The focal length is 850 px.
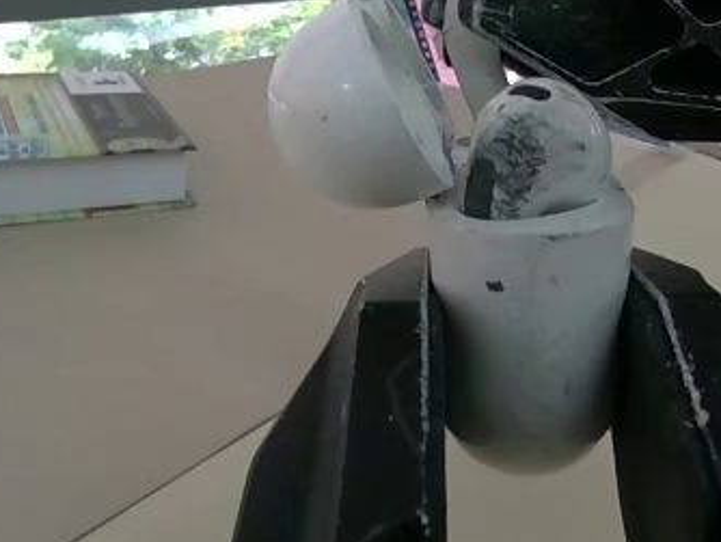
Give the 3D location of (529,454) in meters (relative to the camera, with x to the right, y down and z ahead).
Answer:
(0.017, 0.018, 0.084)

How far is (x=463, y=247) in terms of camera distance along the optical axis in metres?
0.079

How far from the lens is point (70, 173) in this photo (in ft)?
1.388

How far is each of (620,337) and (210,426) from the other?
0.234 meters

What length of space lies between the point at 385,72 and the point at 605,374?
0.036m

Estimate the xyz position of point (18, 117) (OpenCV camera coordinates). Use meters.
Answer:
(-0.174, -0.079, 0.453)

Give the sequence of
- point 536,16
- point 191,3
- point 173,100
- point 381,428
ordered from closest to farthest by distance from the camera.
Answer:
1. point 381,428
2. point 536,16
3. point 173,100
4. point 191,3

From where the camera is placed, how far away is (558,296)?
0.252 feet

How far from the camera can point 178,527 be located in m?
0.259

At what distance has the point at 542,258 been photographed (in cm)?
7.6

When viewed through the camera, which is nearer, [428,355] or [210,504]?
[428,355]

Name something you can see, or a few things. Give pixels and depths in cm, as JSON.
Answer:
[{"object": "seated earbud", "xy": [525, 156], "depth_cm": 7.8}, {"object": "earbud case", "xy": [521, 376], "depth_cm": 8.0}, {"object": "lid", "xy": [359, 102], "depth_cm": 7.7}]

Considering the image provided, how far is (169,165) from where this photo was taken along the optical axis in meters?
0.445

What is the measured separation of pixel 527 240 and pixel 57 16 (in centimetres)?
74.5

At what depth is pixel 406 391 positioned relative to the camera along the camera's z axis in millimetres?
70

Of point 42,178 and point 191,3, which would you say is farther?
point 191,3

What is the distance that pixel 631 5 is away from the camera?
9.2 centimetres
